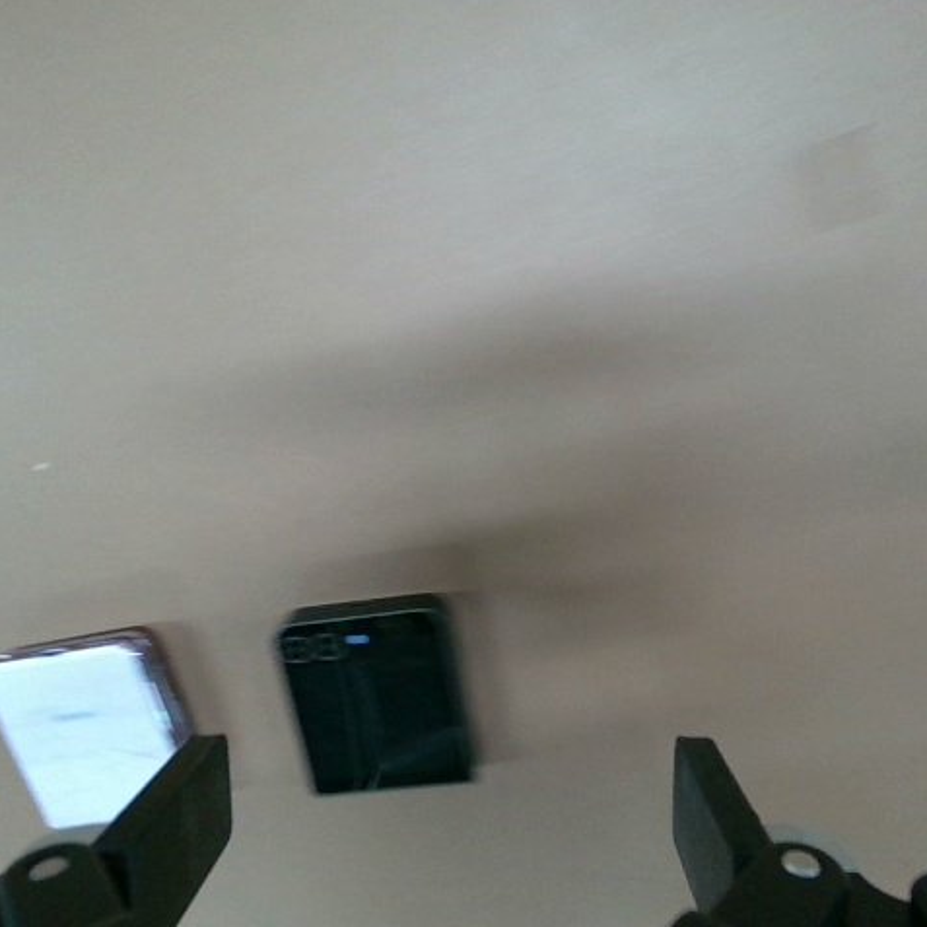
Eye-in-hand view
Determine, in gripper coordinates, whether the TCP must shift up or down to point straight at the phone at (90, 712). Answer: Go down.
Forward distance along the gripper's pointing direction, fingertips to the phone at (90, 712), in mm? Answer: The phone at (90, 712) is 150 millimeters ahead.
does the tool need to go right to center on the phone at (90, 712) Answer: No
